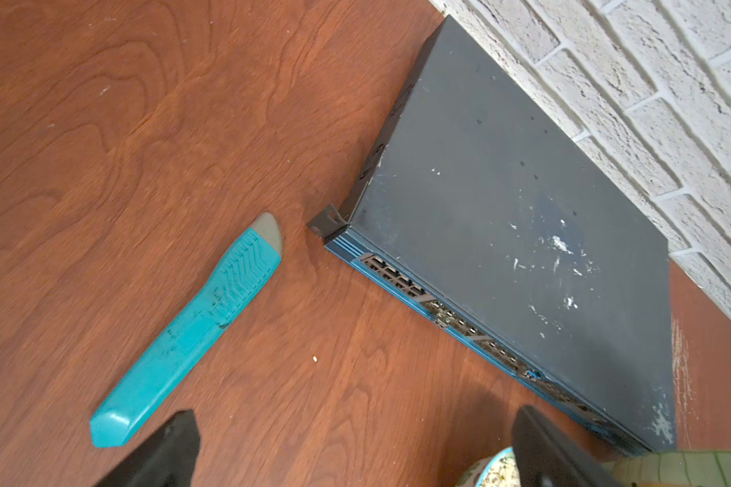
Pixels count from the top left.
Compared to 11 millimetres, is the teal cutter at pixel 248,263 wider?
Yes

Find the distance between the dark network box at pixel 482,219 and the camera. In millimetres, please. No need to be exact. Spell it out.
Three hundred twenty-one millimetres

